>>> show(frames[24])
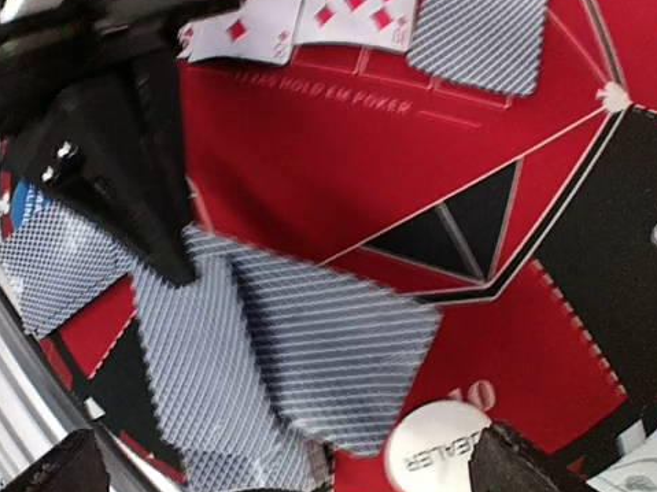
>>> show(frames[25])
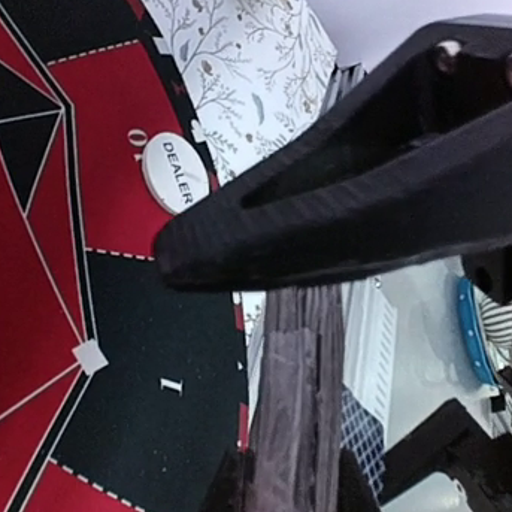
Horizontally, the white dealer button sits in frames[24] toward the right.
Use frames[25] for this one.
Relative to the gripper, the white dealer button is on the left.
